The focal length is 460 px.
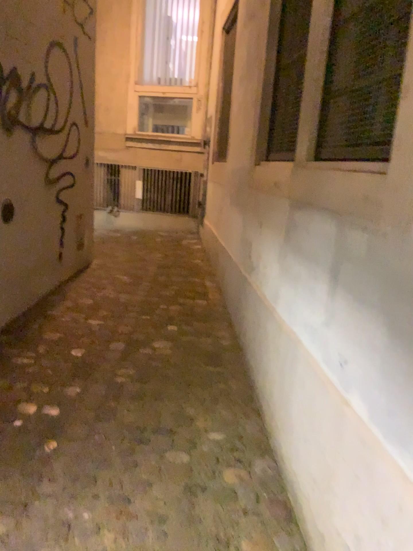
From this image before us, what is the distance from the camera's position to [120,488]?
1.61 meters

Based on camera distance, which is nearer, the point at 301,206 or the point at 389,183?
the point at 389,183

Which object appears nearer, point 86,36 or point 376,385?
point 376,385

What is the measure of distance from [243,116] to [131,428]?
83.3 inches

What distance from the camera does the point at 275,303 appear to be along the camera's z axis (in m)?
2.04

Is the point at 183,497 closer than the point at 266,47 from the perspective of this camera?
Yes

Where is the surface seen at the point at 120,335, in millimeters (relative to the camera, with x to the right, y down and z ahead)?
(-515, 401, 2760)

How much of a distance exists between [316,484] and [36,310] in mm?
2191

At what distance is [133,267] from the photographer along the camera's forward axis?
412cm

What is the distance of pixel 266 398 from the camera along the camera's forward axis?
2.02 m

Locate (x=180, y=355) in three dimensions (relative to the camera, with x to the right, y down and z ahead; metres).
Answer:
(-0.14, 0.48, 2.58)

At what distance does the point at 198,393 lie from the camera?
2.22 m

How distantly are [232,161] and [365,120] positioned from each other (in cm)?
197

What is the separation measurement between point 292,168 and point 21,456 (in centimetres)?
155

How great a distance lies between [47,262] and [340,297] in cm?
236

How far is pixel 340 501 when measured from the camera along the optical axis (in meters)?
1.21

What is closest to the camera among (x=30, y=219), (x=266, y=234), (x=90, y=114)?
(x=266, y=234)

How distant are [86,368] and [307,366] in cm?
128

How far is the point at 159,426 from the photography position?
196 cm

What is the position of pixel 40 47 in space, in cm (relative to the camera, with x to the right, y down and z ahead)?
(-101, -136, 280)

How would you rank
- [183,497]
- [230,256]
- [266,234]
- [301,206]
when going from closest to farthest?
[183,497], [301,206], [266,234], [230,256]

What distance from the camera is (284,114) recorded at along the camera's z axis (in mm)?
2324

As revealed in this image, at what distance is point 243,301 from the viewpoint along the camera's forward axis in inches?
106
